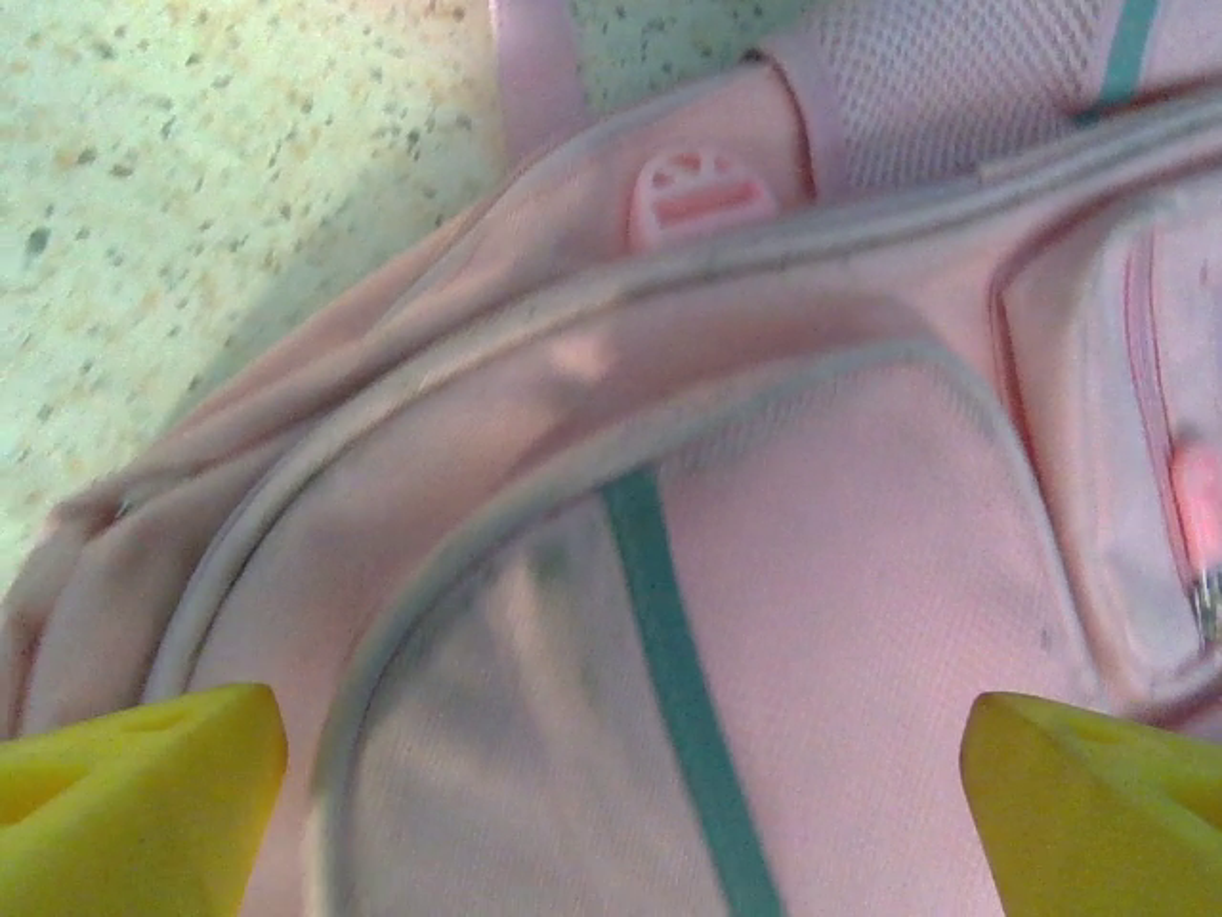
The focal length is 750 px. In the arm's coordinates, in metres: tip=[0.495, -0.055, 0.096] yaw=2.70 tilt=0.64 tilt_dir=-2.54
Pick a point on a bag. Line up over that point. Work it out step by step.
Bag: pixel (631, 539)
Spot straight below the gripper: (559, 681)
Gap right in the image: about 0.012 m
Gap up in the image: about 0.022 m
Image right, in the arm's axes = (cos(yaw), sin(yaw)) = (cos(2.70), sin(2.70)) = (-0.904, 0.427)
Image up, in the arm's axes = (-sin(yaw), cos(yaw)) = (-0.427, -0.904)
Move = gap right * image right + gap up * image up = 0.012 * (-0.904, 0.427) + 0.022 * (-0.427, -0.904) = (-0.020, -0.015) m
Target = tip + move = (0.495, -0.055) + (-0.020, -0.015) = (0.475, -0.070) m
Distance to move = sqrt((-0.020)^2 + (-0.015)^2) = 0.025 m
Lined up already (within 0.02 m)? 0.025 >= 0.02, so no
